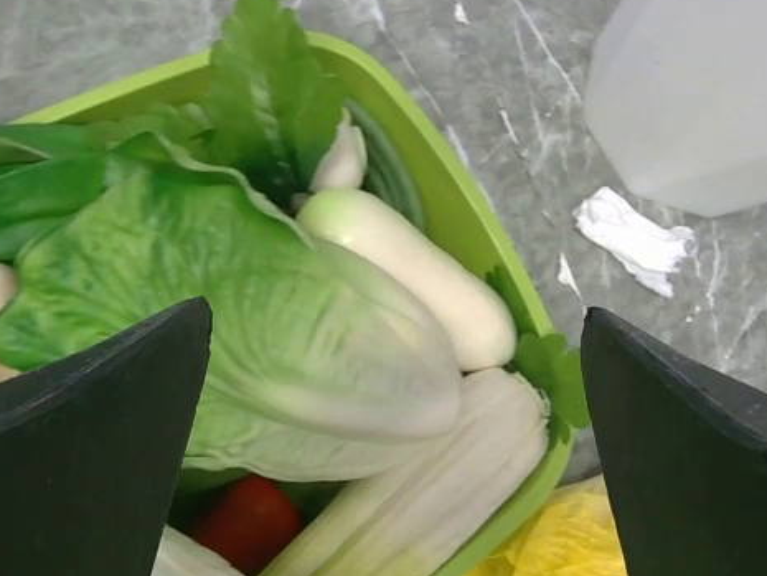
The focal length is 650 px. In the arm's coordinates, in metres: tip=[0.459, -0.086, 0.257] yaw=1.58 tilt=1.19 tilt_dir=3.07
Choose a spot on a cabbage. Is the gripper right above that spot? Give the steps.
Cabbage: pixel (332, 378)
Going straight down, the gripper lands at: (355, 366)
Offset right in the image ≈ -0.009 m
Offset up in the image ≈ -0.006 m
Image right, in the arm's axes = (cos(yaw), sin(yaw)) = (cos(1.58), sin(1.58)) = (-0.009, 1.000)
Image up, in the arm's axes = (-sin(yaw), cos(yaw)) = (-1.000, -0.009)
Move = offset right × image right + offset up × image up = -0.009 × (-0.009, 1.000) + (-0.006) × (-1.000, -0.009) = (0.006, -0.009) m
New position = tip + move = (0.459, -0.086) + (0.006, -0.009) = (0.465, -0.095) m
Length of the move = √(0.006² + (-0.009)²) = 0.011 m
Lined up (within 0.02 m)? 0.011 < 0.02, so yes
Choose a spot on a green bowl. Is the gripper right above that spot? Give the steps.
Green bowl: pixel (464, 226)
Going straight down, the gripper lands at: (355, 366)
Offset right in the image ≈ 0.062 m
Offset up in the image ≈ 0.083 m
Image right, in the arm's axes = (cos(yaw), sin(yaw)) = (cos(1.58), sin(1.58)) = (-0.009, 1.000)
Image up, in the arm's axes = (-sin(yaw), cos(yaw)) = (-1.000, -0.009)
Move = offset right × image right + offset up × image up = 0.062 × (-0.009, 1.000) + 0.083 × (-1.000, -0.009) = (-0.084, 0.061) m
New position = tip + move = (0.459, -0.086) + (-0.084, 0.061) = (0.375, -0.025) m
Length of the move = √((-0.084)² + 0.061²) = 0.104 m
Lined up (within 0.02 m)? 0.104 ≥ 0.02, so no
